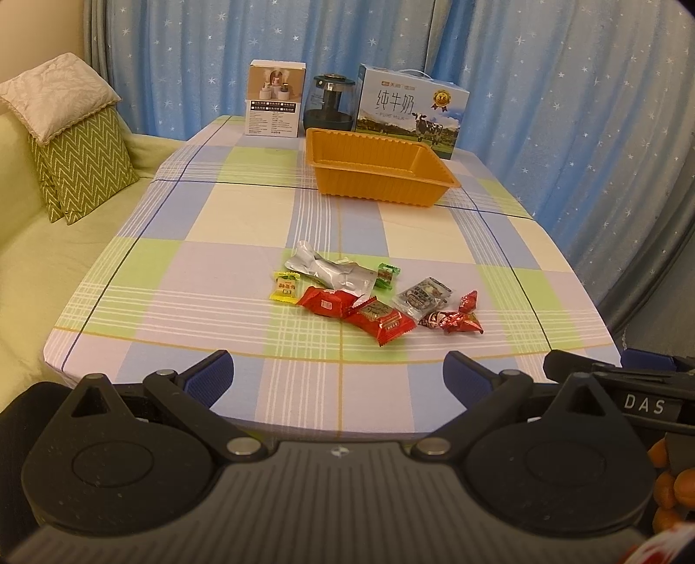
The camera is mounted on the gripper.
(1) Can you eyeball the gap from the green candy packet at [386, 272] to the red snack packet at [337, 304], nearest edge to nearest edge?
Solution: 5.2 centimeters
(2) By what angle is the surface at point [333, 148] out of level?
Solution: 81 deg
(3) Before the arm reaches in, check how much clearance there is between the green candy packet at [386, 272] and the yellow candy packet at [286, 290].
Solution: 9.8 centimeters
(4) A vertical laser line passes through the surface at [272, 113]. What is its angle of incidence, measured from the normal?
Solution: 88 deg
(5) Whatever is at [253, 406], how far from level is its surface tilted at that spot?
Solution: 0 deg
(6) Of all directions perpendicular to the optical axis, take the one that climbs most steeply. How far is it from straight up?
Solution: 44 deg
